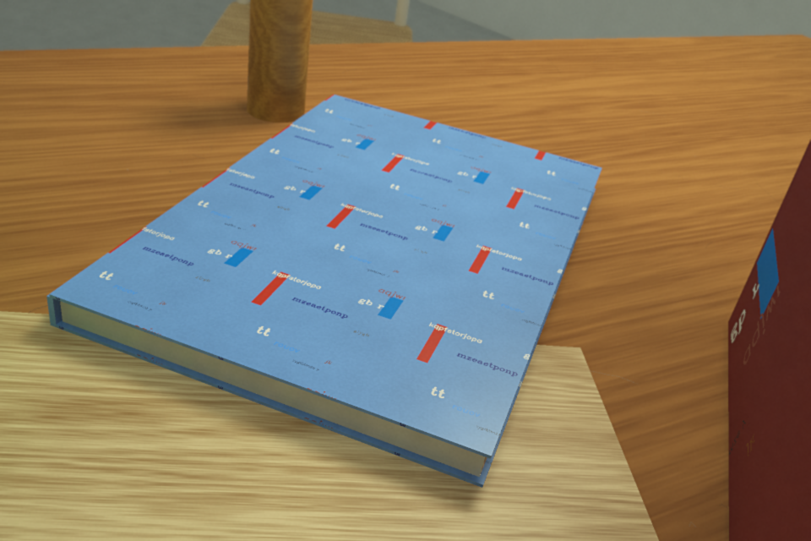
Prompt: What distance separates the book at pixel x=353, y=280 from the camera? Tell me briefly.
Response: Looks like 0.241 m.

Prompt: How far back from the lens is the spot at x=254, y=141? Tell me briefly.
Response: Its depth is about 0.338 m.

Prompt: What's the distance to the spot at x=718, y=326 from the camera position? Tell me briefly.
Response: Around 0.268 m.

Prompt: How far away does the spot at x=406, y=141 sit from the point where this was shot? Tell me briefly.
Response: It's 0.332 m away.

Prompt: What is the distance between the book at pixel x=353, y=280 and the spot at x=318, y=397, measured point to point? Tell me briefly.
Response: Looks like 0.050 m.

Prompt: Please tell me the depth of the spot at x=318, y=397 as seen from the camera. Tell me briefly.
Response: Close to 0.201 m.

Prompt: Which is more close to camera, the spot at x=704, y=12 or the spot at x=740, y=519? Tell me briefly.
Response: It's the spot at x=740, y=519.

